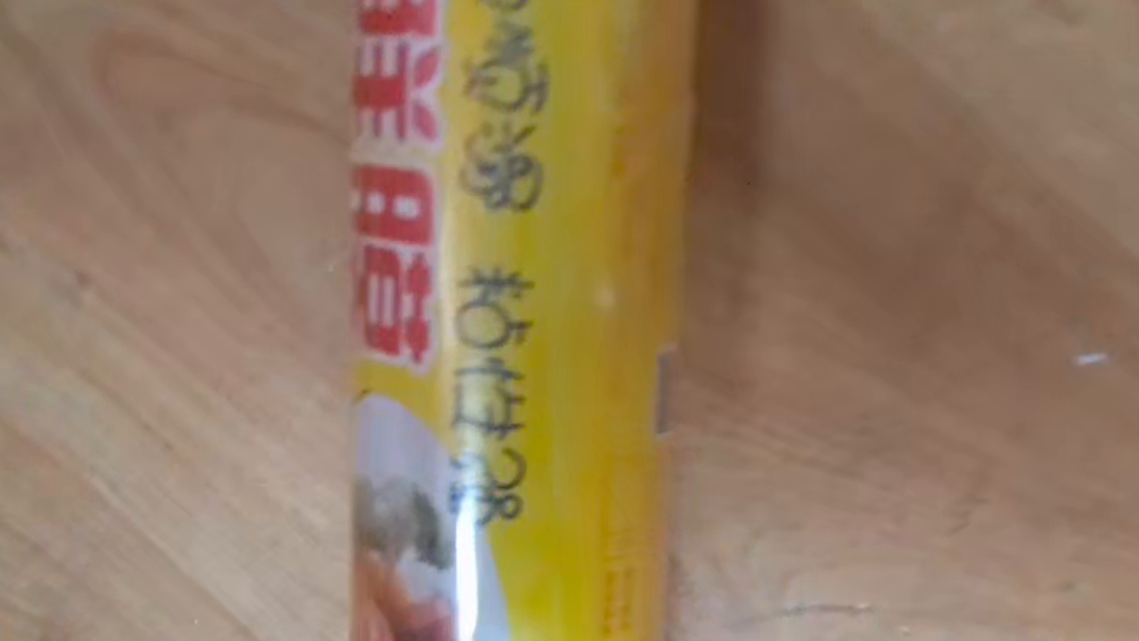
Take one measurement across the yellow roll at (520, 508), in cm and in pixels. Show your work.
Real span ≈ 3.7 cm
Endpoints: (352, 505), (662, 511)
Span in pixels = sqrt((662 - 352)^2 + (511 - 505)^2) = 310 px
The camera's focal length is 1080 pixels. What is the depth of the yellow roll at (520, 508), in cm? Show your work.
Depth = focal length * real span / span in pixels = 1080 * 3.7 / 310 = 12.9 cm
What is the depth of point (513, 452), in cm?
12.3
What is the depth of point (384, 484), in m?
0.127
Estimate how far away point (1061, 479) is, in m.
0.164
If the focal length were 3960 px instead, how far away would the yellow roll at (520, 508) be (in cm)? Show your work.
Depth = focal length * real span / span in pixels = 3960 * 3.7 / 310 = 47.3 cm
